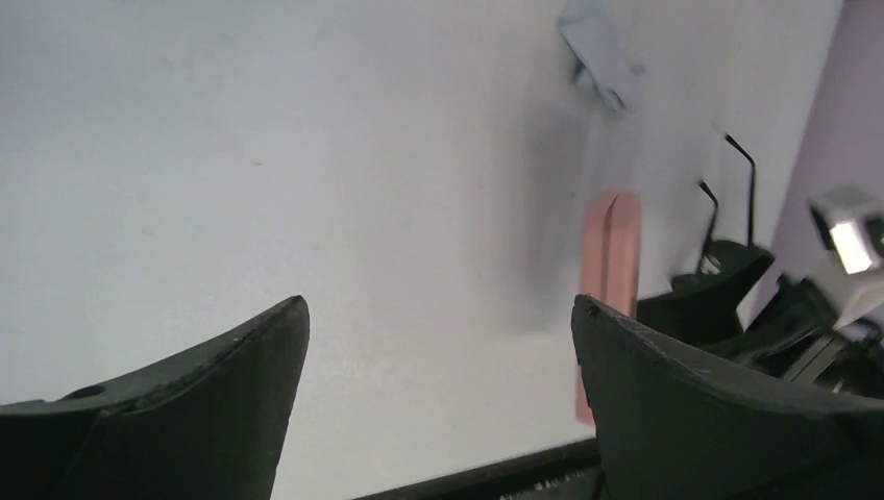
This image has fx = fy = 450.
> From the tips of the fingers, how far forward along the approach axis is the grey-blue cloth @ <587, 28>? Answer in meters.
0.268
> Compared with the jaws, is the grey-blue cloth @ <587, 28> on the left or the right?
right
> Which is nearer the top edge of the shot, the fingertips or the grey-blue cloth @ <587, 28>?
the grey-blue cloth @ <587, 28>
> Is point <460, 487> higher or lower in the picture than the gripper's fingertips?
lower
